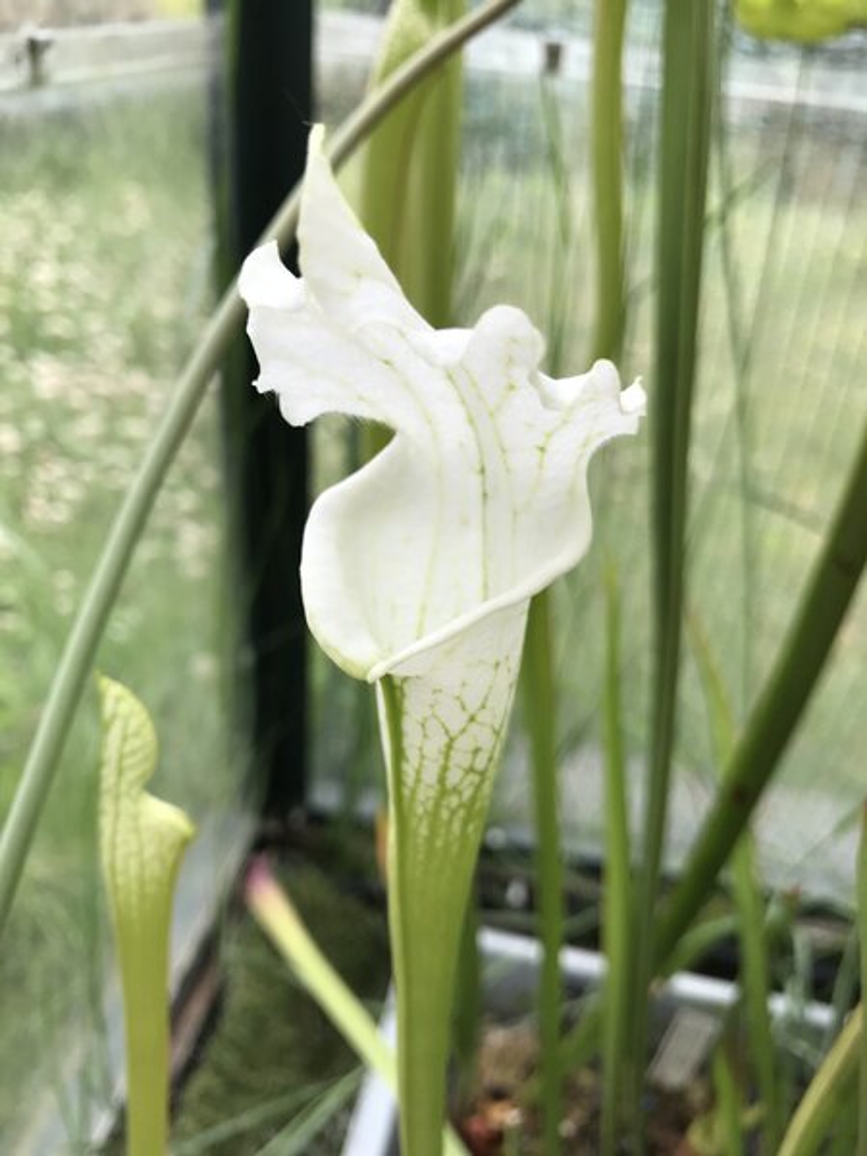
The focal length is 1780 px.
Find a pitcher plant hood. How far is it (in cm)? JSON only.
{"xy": [444, 451], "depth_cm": 35.5}
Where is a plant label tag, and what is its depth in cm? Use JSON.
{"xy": [683, 1049], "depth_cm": 59.8}
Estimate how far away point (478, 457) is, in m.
0.354
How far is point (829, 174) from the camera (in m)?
0.627
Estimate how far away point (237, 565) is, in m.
0.715
